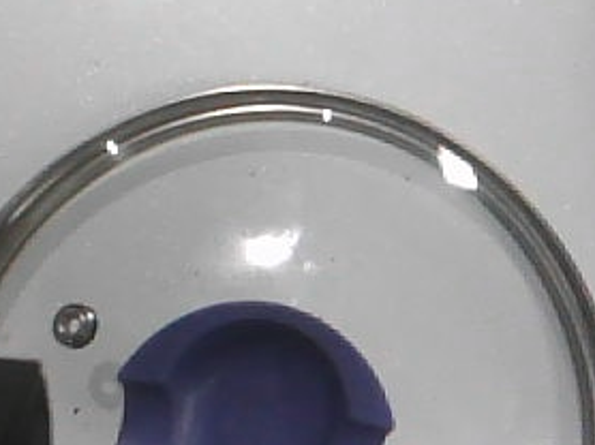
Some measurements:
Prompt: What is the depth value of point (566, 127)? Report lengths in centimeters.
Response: 27.3

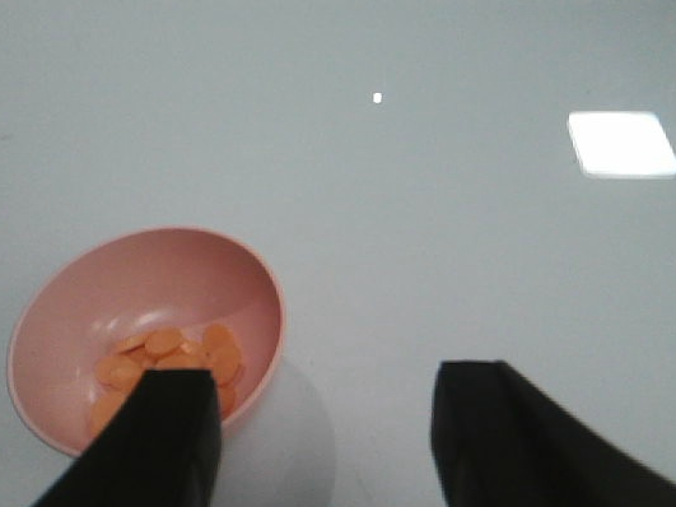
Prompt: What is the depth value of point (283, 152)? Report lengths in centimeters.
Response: 47.6

